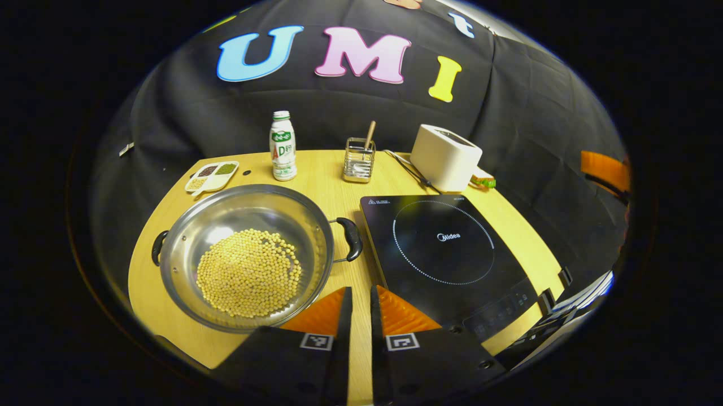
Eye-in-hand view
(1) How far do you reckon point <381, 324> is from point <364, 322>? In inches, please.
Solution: ~5.9 in
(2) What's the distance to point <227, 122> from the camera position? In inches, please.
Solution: ~18.9 in
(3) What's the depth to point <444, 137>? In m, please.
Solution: ~0.415 m
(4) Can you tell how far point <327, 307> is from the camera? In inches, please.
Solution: ~4.1 in
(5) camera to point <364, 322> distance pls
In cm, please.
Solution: ~19.6 cm
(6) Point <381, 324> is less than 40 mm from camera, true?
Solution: no
